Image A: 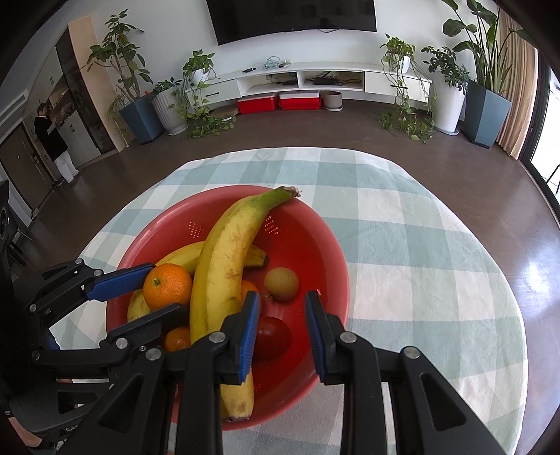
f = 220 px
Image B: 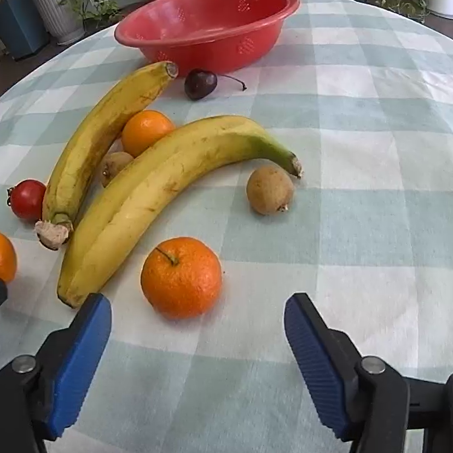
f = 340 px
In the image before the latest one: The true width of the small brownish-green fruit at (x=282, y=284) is 2.7cm.
